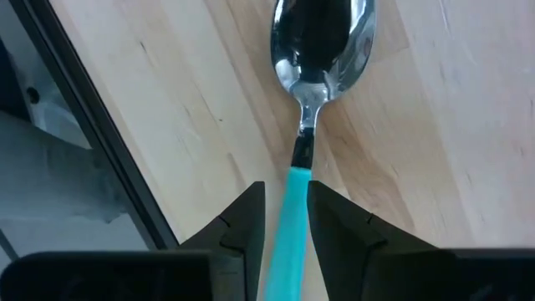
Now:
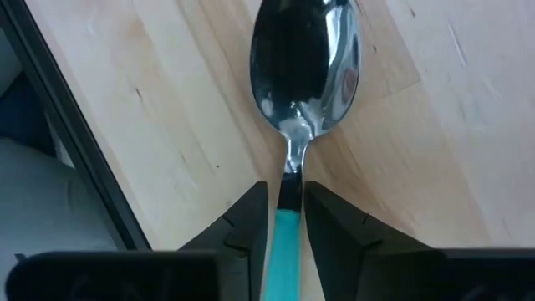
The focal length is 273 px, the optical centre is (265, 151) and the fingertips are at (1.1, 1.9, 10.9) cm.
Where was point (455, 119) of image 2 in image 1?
[436, 85]
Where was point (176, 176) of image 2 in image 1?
[179, 128]
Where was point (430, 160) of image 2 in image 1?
[412, 121]
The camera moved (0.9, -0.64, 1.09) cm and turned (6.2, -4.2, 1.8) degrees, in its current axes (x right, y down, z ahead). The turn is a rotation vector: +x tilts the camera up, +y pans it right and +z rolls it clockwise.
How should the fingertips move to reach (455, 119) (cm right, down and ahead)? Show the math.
In image 1: (436, 85)
Lens distortion: small, but there's too little parallax to triangulate reliably
Depth ≈ 9.0 cm
Right of the camera = (x - centre x) * depth / focal length = (455 - 265) * 9.0 / 273 = 6.3 cm
Down from the camera = (y - centre y) * depth / focal length = (119 - 151) * 9.0 / 273 = -1.1 cm
From the fingertips = (right, down, depth) - fingertips = (6.3, -1.1, 9.0) - (1.1, 1.9, 10.9) = (5.2, -3.0, -1.9) cm
Between the fingers? no
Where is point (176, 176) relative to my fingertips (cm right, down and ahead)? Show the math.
In image 1: (179, 128)
Lens distortion: small
Corrected for the turn = (179, 128) rotated by (-6.2, 4.2, -1.8) degrees = (201, 160)
Shift in x = 201 - 176 = 25 px
Pixels from centre = 201 - 265 = -64 px
Depth = (focal length * move right - pixels from centre * move ahead) / shift = (273 * 0.9 - (-64) * 1.09) / 25 = (245.7 - (-69.76)) / 25 = 315.46 / 25 = 12.6 cm
Right of the camera = (x - centre x) * depth / focal length = (176 - 265) * 12.6 / 273 = -4.1 cm
Down from the camera = (y - centre y) * depth / focal length = (176 - 151) * 12.6 / 273 = 1.2 cm
From the fingertips = (right, down, depth) - fingertips = (-4.1, 1.2, 12.6) - (1.1, 1.9, 10.9) = (-5.2, -0.7, 1.7) cm
Between the fingers? no
